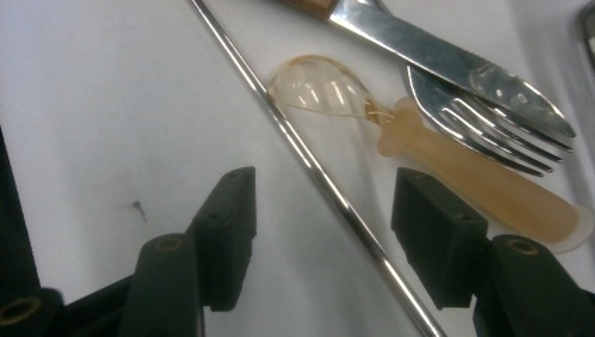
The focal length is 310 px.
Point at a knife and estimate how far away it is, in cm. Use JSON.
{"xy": [434, 55], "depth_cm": 11.9}
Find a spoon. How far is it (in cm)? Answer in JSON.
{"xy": [315, 86], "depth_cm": 11.9}
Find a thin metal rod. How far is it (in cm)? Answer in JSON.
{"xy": [424, 319], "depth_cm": 12.1}
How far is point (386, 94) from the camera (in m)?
0.126
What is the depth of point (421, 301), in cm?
12.2
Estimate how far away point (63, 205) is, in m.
0.123
